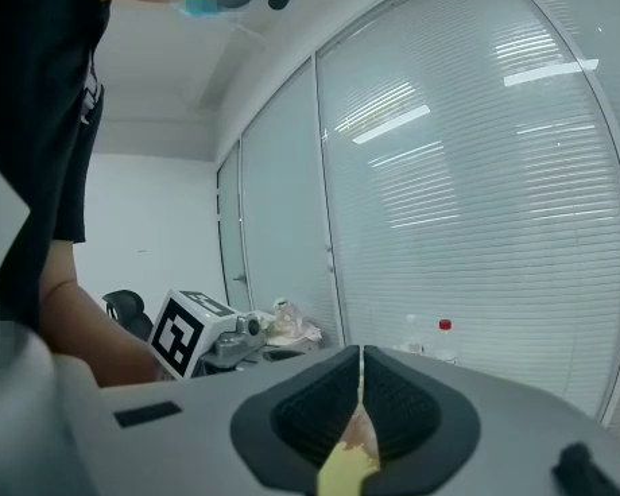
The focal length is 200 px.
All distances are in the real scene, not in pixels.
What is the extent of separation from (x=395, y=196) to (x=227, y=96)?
9.484 ft

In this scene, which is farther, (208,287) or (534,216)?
(208,287)

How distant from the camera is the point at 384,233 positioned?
0.749 metres

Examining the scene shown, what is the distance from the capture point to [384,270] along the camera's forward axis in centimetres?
76.1

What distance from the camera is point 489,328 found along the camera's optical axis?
0.454m

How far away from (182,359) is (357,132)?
0.952 m

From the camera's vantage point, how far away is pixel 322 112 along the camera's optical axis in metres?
0.985

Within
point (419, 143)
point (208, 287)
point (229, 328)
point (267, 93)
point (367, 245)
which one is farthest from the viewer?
point (208, 287)

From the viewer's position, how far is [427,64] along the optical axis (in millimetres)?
527

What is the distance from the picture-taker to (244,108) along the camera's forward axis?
1820 mm

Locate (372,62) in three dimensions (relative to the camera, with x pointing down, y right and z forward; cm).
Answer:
(-87.2, 24.1, 72.1)

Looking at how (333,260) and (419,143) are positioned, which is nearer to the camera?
(419,143)

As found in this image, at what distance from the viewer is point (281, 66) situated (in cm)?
130.4

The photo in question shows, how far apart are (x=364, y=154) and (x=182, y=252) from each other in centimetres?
245.7

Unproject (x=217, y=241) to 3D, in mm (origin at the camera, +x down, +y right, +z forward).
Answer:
(-78, -1210, 2656)

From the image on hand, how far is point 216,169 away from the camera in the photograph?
103.21 inches

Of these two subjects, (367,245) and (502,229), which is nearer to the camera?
(502,229)

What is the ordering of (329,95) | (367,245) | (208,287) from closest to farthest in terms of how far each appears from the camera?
(367,245)
(329,95)
(208,287)

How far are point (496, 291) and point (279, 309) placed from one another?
98.7cm

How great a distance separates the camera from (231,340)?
0.627ft

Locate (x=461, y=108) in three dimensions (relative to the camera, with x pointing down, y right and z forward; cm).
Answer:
(-47.5, 47.2, 46.8)

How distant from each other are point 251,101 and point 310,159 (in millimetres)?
1230

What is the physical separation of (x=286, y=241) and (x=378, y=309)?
2.352 feet
